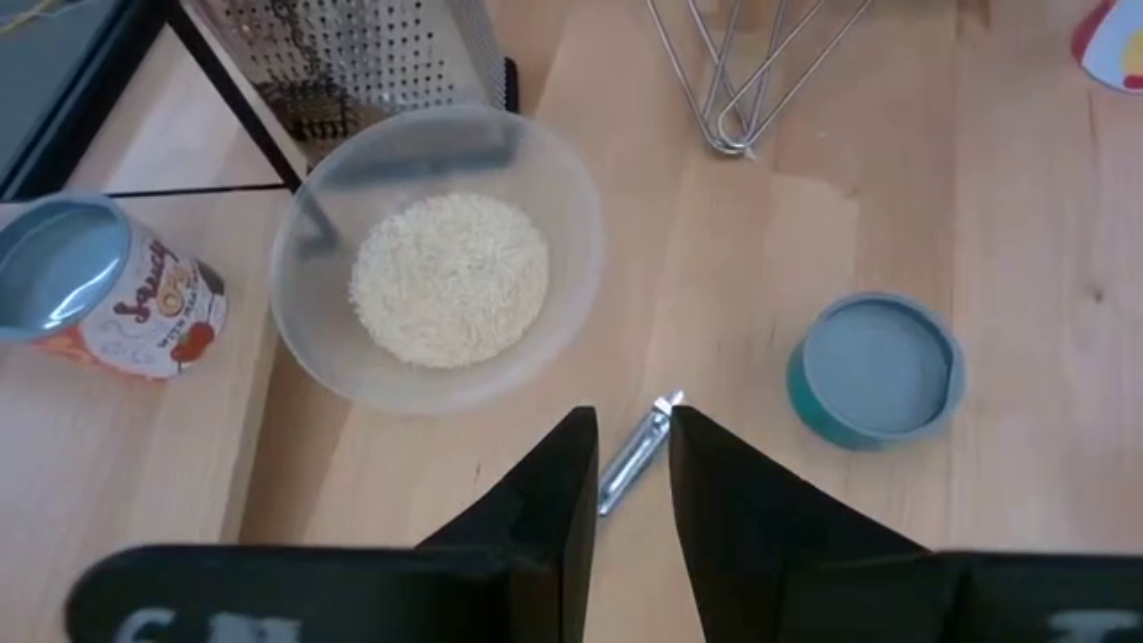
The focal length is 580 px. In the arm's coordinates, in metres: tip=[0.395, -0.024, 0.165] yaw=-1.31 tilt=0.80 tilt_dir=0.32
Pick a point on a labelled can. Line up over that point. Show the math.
Labelled can: pixel (113, 300)
Going straight down, the gripper lands at: (623, 531)
Gap right in the image ≈ -0.189 m
Gap up in the image ≈ 0.072 m
Image right, in the arm's axes = (cos(yaw), sin(yaw)) = (cos(-1.31), sin(-1.31)) = (0.258, -0.966)
Image up, in the arm's axes = (-sin(yaw), cos(yaw)) = (0.966, 0.258)
Move = gap right × image right + gap up × image up = -0.189 × (0.258, -0.966) + 0.072 × (0.966, 0.258) = (0.021, 0.201) m
New position = tip + move = (0.395, -0.024) + (0.021, 0.201) = (0.416, 0.177) m
Length of the move = √(0.021² + 0.201²) = 0.202 m
Lined up before moving (within 0.02 m)? 0.202 ≥ 0.02, so no
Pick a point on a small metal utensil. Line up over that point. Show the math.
Small metal utensil: pixel (633, 458)
Going straight down, the gripper lands at: (623, 531)
Gap right in the image ≈ 0.006 m
Gap up in the image ≈ 0.030 m
Image right, in the arm's axes = (cos(yaw), sin(yaw)) = (cos(-1.31), sin(-1.31)) = (0.258, -0.966)
Image up, in the arm's axes = (-sin(yaw), cos(yaw)) = (0.966, 0.258)
Move = gap right × image right + gap up × image up = 0.006 × (0.258, -0.966) + 0.030 × (0.966, 0.258) = (0.031, 0.002) m
New position = tip + move = (0.395, -0.024) + (0.031, 0.002) = (0.426, -0.022) m
Length of the move = √(0.031² + 0.002²) = 0.031 m
Lined up before moving (within 0.02 m)? 0.031 ≥ 0.02, so no
